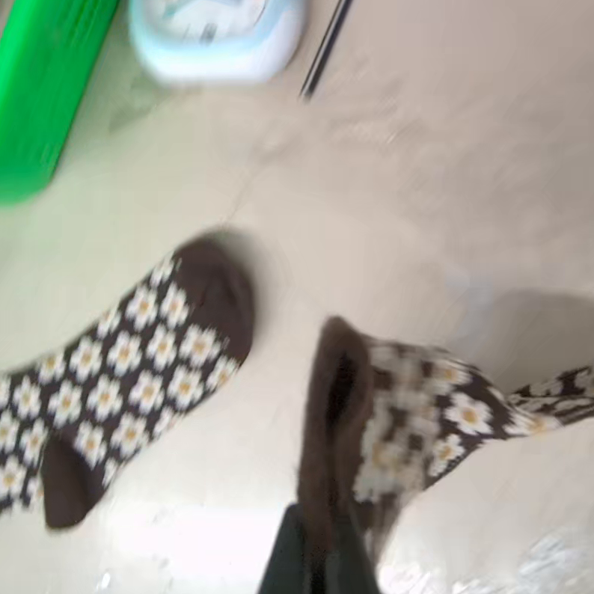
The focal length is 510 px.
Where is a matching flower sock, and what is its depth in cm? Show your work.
Position in the image: (8, 441)
Edges: (12, 370), (88, 511)
Span in the image = sqrt((88 - 12)**2 + (511 - 370)**2) = 160 px
True span ~ 9.4 cm
Distance from the camera = focal length * true span / span in the image = 510 * 9.4 / 160 = 30.0 cm
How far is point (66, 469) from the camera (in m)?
0.30
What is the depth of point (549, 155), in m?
0.29
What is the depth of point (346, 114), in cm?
30.5
